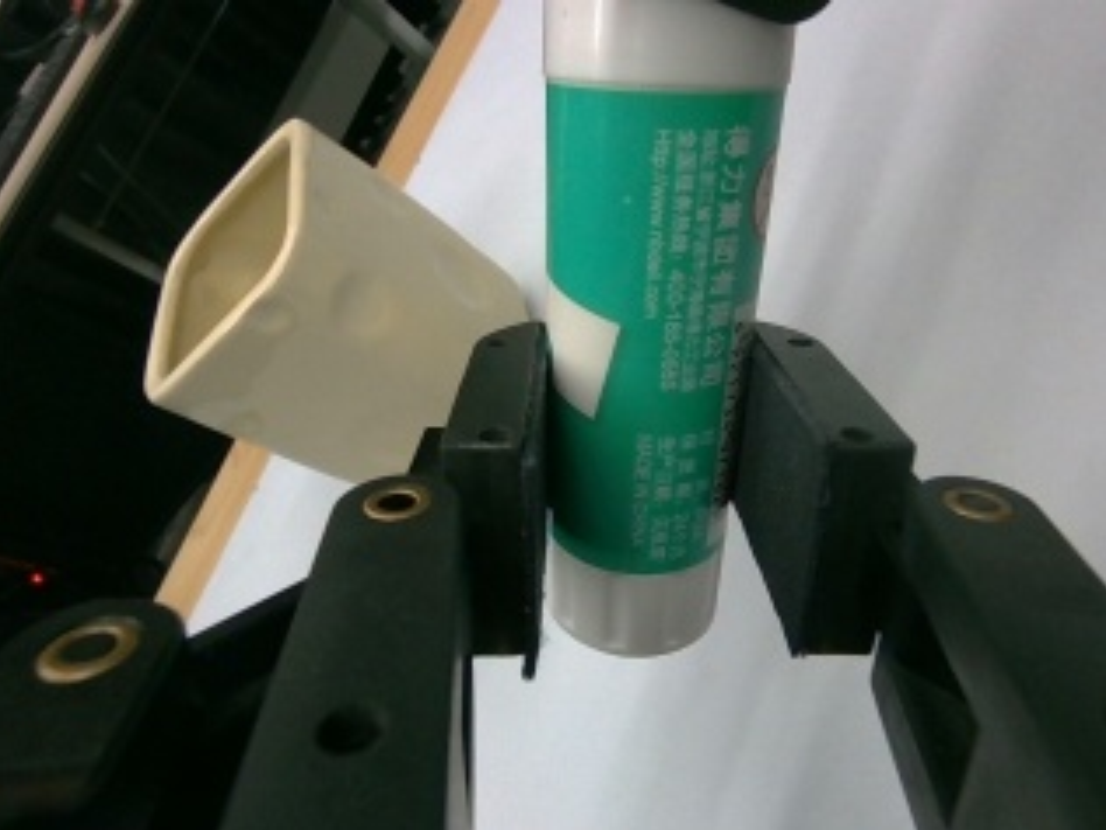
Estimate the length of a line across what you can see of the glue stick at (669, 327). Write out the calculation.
Real size ≈ 2.5 cm
Endpoints: (551, 327), (747, 327)
Apparent size = 747 − 551 = 196 px
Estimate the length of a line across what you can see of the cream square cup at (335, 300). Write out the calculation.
Real size ≈ 9.5 cm
Endpoints: (233, 436), (411, 202)
Apparent size = √((411 − 233)² + (436 − 202)²) = 294 px
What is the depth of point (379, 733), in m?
0.050
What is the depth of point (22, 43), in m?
1.365
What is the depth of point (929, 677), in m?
0.076
